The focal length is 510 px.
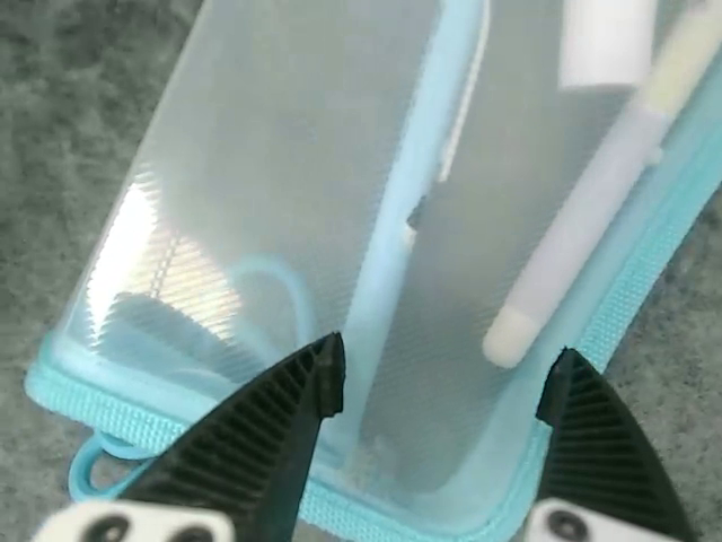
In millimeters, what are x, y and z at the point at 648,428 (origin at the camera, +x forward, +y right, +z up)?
(156, 84, -48)

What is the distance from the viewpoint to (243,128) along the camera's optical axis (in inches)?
5.08

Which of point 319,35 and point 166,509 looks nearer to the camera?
point 166,509

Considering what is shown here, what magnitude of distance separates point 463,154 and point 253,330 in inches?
2.92

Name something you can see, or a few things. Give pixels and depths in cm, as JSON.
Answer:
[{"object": "pouch", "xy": [281, 168], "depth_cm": 13.2}]

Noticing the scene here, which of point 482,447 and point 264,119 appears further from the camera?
point 482,447

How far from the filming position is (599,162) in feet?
0.448

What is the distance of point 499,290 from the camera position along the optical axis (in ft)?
0.468

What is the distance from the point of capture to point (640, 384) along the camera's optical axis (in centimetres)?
15.3

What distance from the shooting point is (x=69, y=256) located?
134 millimetres

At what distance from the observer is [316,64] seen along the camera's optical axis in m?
0.127

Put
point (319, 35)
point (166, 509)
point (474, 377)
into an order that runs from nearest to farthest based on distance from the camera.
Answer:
point (166, 509) < point (319, 35) < point (474, 377)

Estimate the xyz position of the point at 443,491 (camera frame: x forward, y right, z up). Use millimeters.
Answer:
(155, 22, -67)

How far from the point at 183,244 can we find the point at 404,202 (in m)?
0.060

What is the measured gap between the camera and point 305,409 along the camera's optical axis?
10.6 cm

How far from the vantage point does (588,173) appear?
0.137m

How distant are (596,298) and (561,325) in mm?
12

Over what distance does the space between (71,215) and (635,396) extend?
0.166 m
